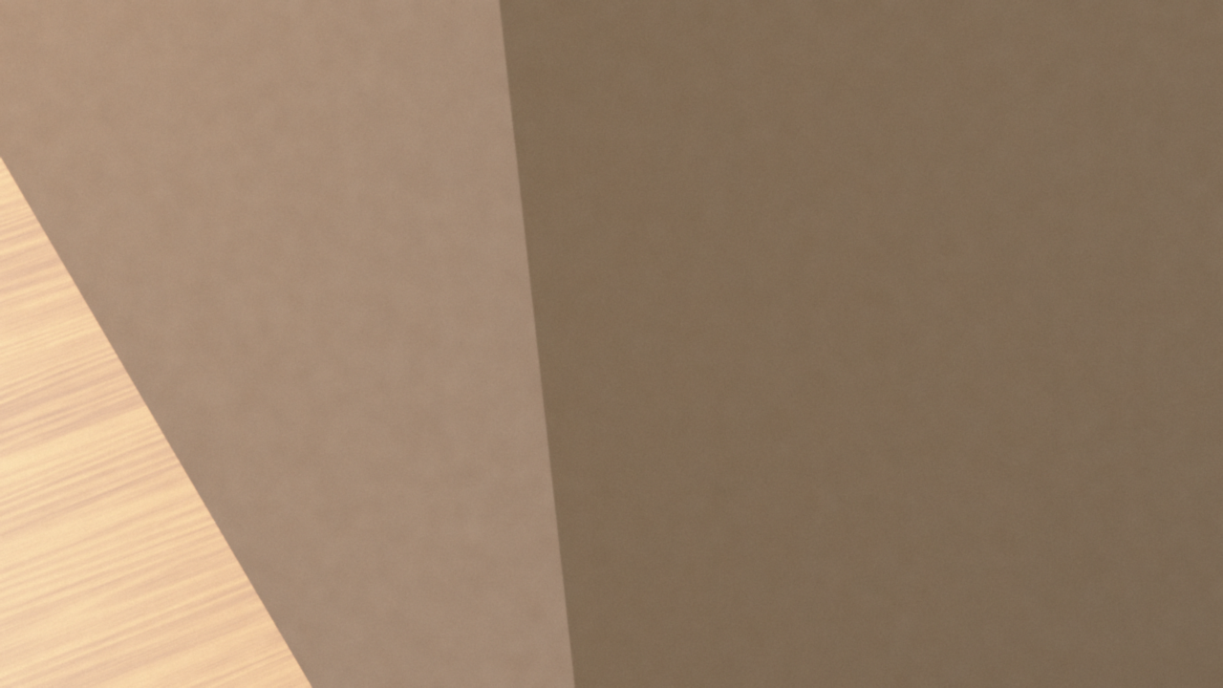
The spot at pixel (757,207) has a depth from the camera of 32.2 cm.
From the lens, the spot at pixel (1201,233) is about 34.8 cm away.
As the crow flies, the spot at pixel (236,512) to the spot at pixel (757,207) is 19.4 cm.
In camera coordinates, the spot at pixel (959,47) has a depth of 32.3 cm.
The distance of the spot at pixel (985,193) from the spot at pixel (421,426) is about 7.6 cm.
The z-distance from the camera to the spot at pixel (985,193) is 33.3 cm.
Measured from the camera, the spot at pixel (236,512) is 49.8 cm away.
